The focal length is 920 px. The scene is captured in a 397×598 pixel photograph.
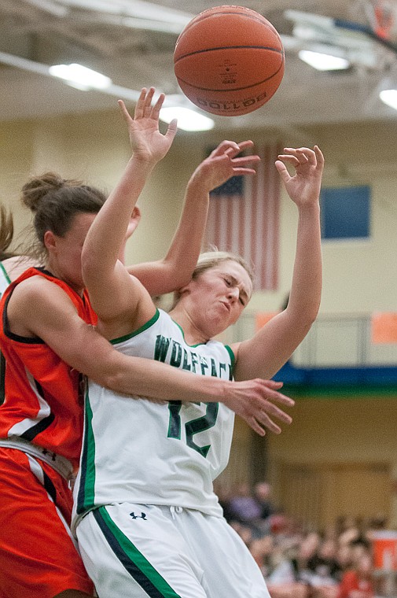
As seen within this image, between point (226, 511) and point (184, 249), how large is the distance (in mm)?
10517

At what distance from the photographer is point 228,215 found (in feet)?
62.5

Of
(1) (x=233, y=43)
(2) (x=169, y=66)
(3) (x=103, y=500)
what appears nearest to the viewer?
(3) (x=103, y=500)

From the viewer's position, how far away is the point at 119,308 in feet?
9.23

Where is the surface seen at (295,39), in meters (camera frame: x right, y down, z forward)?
(1.34, -3.57, 12.73)

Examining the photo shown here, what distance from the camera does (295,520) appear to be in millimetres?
19125

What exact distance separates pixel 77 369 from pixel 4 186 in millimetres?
1430

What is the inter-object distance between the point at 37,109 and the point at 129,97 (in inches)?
106

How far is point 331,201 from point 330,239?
789 millimetres

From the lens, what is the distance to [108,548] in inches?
107

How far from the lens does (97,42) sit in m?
15.5

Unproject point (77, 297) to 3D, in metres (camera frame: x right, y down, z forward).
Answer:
(-0.41, 0.00, 3.11)

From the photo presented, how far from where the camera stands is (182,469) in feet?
9.48

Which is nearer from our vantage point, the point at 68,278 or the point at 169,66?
the point at 68,278

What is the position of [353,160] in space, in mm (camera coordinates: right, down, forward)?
(3249, -2911, 19375)

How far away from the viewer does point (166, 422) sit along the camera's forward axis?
290 centimetres

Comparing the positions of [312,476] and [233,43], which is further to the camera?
[312,476]

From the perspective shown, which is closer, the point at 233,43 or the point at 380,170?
the point at 233,43

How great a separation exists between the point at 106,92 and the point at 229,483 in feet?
26.2

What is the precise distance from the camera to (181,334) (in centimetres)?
314

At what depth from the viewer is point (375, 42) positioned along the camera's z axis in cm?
1251

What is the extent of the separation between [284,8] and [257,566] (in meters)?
11.7

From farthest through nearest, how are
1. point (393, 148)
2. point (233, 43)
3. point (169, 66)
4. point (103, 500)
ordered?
point (393, 148), point (169, 66), point (233, 43), point (103, 500)
